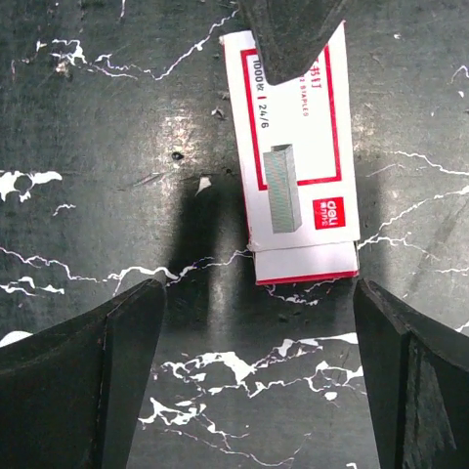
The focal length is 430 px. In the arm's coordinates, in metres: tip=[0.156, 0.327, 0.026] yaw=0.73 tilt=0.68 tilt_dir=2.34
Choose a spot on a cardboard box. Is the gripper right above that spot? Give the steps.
Cardboard box: at (293, 131)
Where the gripper would land: (257, 280)
Gap right in the image ~ 0.013 m
Gap up in the image ~ 0.053 m
Image right, in the arm's axes = (cos(yaw), sin(yaw)) = (cos(0.73), sin(0.73)) = (0.745, 0.667)
Image up, in the arm's axes = (-sin(yaw), cos(yaw)) = (-0.667, 0.745)
Move = gap right * image right + gap up * image up = 0.013 * (0.745, 0.667) + 0.053 * (-0.667, 0.745) = (-0.026, 0.048) m
New position = tip + move = (0.156, 0.327) + (-0.026, 0.048) = (0.130, 0.375) m
Distance to move = sqrt((-0.026)**2 + 0.048**2) = 0.055 m
Lined up (within 0.02 m)? 0.055 >= 0.02, so no
